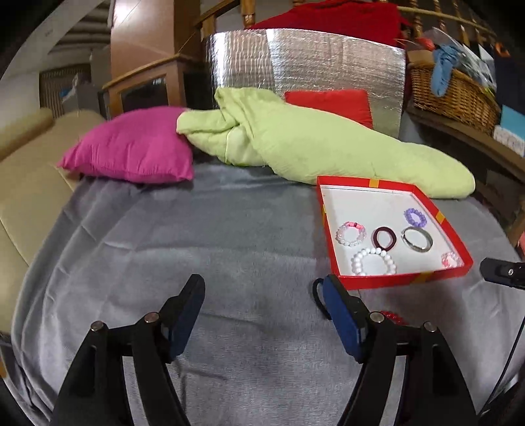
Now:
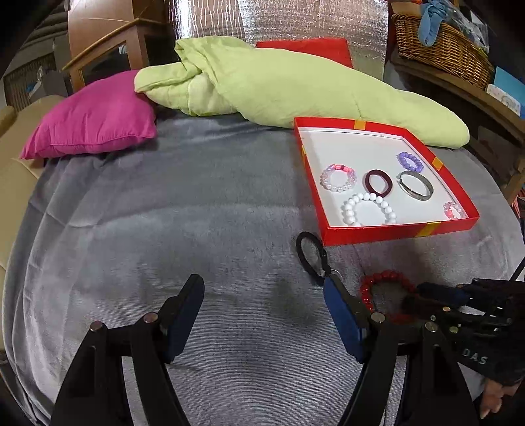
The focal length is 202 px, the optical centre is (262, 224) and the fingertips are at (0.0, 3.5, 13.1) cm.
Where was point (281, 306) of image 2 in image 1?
[297, 334]
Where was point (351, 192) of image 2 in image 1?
[361, 247]
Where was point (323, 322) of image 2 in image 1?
[330, 347]
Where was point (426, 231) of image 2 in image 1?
[421, 279]
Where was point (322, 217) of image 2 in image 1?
[335, 266]
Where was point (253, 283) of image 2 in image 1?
[274, 316]
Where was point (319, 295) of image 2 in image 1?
[328, 327]
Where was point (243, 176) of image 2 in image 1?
[270, 227]
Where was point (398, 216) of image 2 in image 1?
[398, 267]
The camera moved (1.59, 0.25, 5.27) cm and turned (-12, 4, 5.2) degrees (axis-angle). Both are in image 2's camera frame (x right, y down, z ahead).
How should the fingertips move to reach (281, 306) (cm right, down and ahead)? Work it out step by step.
In image 1: (297, 334)
Lens distortion: too large to triangulate
Depth by eye ≈ 15.9 cm
Right of the camera ≈ 1.6 cm
Down from the camera ≈ 6.8 cm
Offset = (right, down, depth) − fingertips = (1.6, 6.8, 15.9) − (0.0, 3.5, 13.1) = (1.6, 3.3, 2.8) cm
If I closed now, would that point be between the fingertips? no
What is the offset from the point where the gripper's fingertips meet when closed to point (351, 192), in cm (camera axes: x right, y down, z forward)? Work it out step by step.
In image 1: (361, 247)
Lens distortion: small
Corrected for the turn = (361, 247) rotated by (12, -4, -5.2) degrees = (344, 196)
Shift in x = 344 − 351 = -7 px, too small to triangulate
Depth by eye ≈ 23.8 cm
Right of the camera ≈ 11.5 cm
Down from the camera ≈ -4.1 cm
Offset = (right, down, depth) − fingertips = (11.5, -4.1, 23.8) − (0.0, 3.5, 13.1) = (11.5, -7.6, 10.7) cm
If I closed now, would that point be between the fingertips? no
